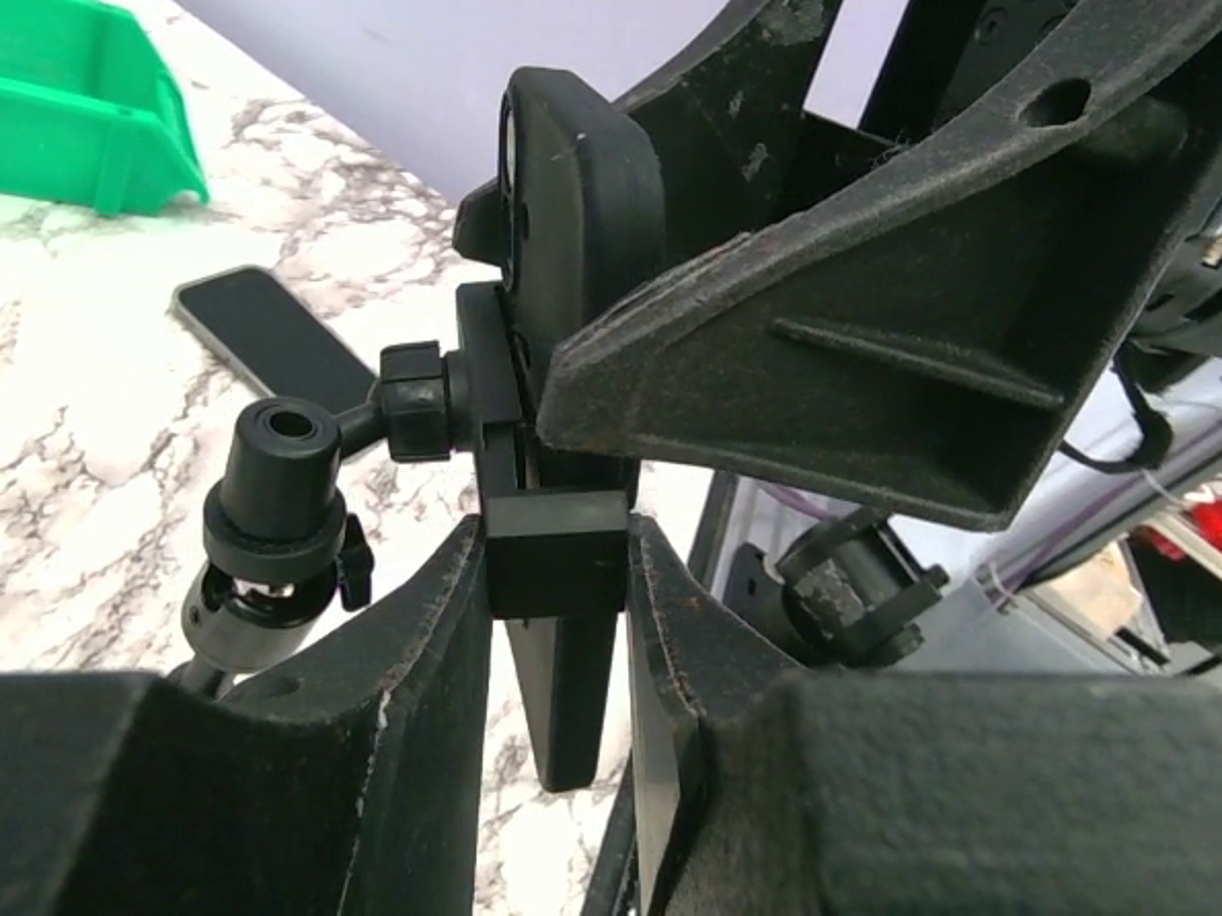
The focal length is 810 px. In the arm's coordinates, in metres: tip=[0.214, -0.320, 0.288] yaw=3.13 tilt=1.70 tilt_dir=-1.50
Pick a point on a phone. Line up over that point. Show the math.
Phone: at (243, 315)
Going straight down, the gripper lands at: (561, 535)
Error right in the picture ≈ -0.104 m
Error up in the picture ≈ 0.325 m
Picture right, in the arm's axes = (cos(yaw), sin(yaw)) = (cos(3.13), sin(3.13)) = (-1.000, 0.012)
Picture up, in the arm's axes = (-sin(yaw), cos(yaw)) = (-0.012, -1.000)
Move = error right × picture right + error up × picture up = -0.104 × (-1.000, 0.012) + 0.325 × (-0.012, -1.000) = (0.100, -0.326) m
Goal = tip + move = (0.214, -0.320) + (0.100, -0.326) = (0.314, -0.646) m
Length of the move = √(0.100² + (-0.326)²) = 0.341 m
Lined up to begin with (within 0.02 m)? 0.341 ≥ 0.02, so no
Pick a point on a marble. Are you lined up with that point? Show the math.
Marble: at (83, 413)
Going straight down, the gripper lands at: (561, 535)
Error right in the picture ≈ -0.149 m
Error up in the picture ≈ 0.218 m
Picture right, in the arm's axes = (cos(yaw), sin(yaw)) = (cos(3.13), sin(3.13)) = (-1.000, 0.012)
Picture up, in the arm's axes = (-sin(yaw), cos(yaw)) = (-0.012, -1.000)
Move = error right × picture right + error up × picture up = -0.149 × (-1.000, 0.012) + 0.218 × (-0.012, -1.000) = (0.146, -0.220) m
Goal = tip + move = (0.214, -0.320) + (0.146, -0.220) = (0.360, -0.540) m
Length of the move = √(0.146² + (-0.220)²) = 0.264 m
Lined up (within 0.02 m)? 0.264 ≥ 0.02, so no
